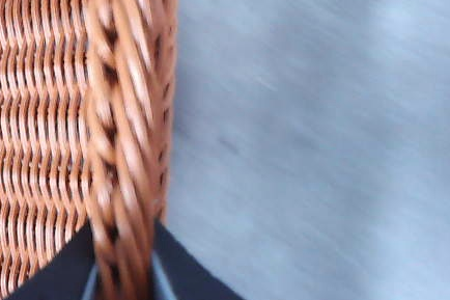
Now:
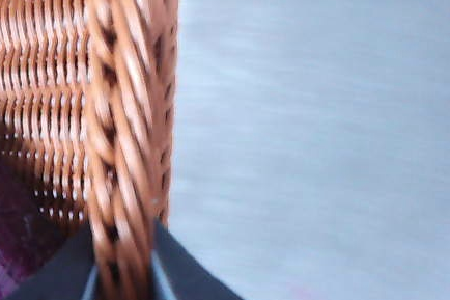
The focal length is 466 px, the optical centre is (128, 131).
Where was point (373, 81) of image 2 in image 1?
out of view
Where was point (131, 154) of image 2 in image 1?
moved
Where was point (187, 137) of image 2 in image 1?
out of view
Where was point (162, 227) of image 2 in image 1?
on the gripper
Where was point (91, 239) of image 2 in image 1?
on the gripper
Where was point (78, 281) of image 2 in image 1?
on the gripper
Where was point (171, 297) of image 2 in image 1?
on the gripper
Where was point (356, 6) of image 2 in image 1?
out of view
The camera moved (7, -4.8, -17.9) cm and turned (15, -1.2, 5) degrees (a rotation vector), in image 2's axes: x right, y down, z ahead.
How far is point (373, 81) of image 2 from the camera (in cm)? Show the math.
Match in image 1: out of view, so can't triangulate
Depth by eye ≈ 32.9 cm
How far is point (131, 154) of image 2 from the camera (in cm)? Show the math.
Match in image 1: it moved, so can't triangulate
Depth by eye ≈ 9.6 cm
